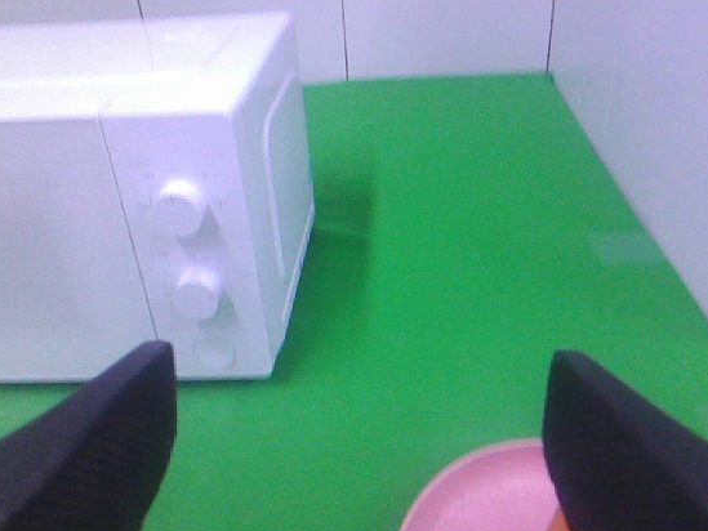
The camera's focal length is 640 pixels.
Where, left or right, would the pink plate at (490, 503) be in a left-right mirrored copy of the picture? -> left
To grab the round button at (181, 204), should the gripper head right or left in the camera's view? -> left
